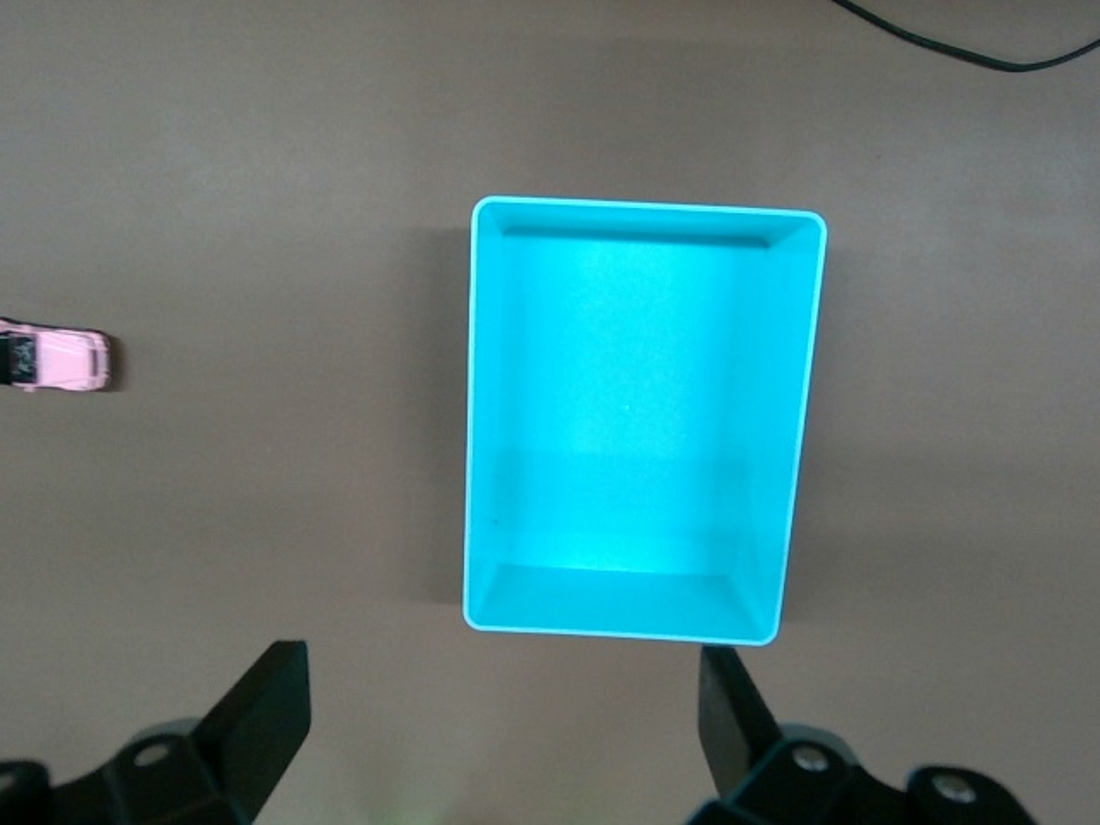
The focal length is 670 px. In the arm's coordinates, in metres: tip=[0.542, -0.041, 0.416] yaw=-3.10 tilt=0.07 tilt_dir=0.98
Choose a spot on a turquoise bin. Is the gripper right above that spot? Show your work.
Turquoise bin: at (643, 330)
Spot straight below the gripper: (555, 404)
Gap right in the image ≈ 0.073 m
Gap up in the image ≈ 0.061 m
Image right, in the arm's axes = (cos(yaw), sin(yaw)) = (cos(-3.10), sin(-3.10)) = (-0.999, -0.042)
Image up, in the arm's axes = (-sin(yaw), cos(yaw)) = (0.042, -0.999)
Move = gap right · image right + gap up · image up = 0.073 · (-0.999, -0.042) + 0.061 · (0.042, -0.999) = (-0.070, -0.064) m
Goal = tip + move = (0.542, -0.041) + (-0.070, -0.064) = (0.472, -0.105) m
Distance to move = √((-0.070)² + (-0.064)²) = 0.095 m
Lined up (within 0.02 m)? 0.095 ≥ 0.02, so no
